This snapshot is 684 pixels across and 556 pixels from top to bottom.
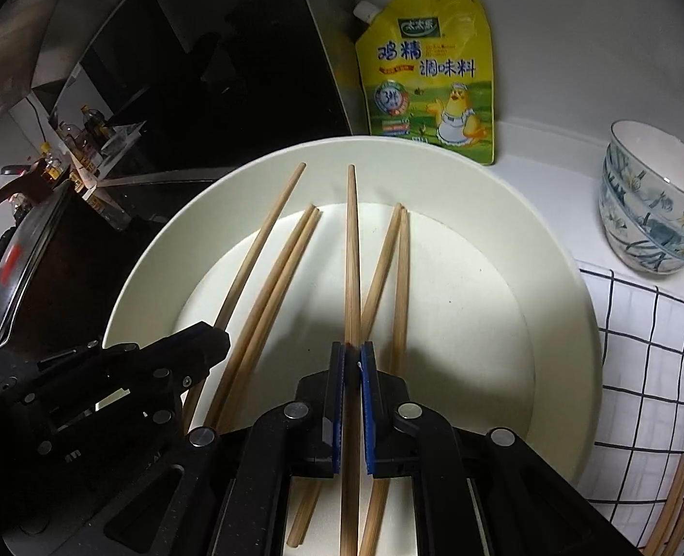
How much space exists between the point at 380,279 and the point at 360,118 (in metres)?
0.168

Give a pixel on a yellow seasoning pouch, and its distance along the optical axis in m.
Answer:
[429, 75], 0.218 m

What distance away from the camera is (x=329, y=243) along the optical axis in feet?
0.725

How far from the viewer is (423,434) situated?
0.216 feet

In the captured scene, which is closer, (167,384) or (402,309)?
(167,384)

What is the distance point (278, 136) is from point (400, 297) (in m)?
0.214

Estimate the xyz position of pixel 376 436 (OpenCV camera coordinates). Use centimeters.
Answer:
(0.9, 4.2, 7.1)

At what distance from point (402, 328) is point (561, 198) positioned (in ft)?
0.678

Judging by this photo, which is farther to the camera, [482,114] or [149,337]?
[482,114]

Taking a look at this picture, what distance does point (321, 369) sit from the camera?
0.174m

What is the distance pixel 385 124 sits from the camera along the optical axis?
26.8cm

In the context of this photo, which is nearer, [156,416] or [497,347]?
[156,416]

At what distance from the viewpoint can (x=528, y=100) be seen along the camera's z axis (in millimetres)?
205

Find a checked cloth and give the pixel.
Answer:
[663, 376]

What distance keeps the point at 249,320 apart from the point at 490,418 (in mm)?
165

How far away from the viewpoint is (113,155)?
0.762 meters

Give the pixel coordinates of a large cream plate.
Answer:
[557,303]

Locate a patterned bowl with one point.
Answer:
(663, 201)

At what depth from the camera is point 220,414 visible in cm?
16.9

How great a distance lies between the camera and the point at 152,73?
270 millimetres

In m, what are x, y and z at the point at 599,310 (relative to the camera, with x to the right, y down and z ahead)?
(0.181, 0.022, 0.150)
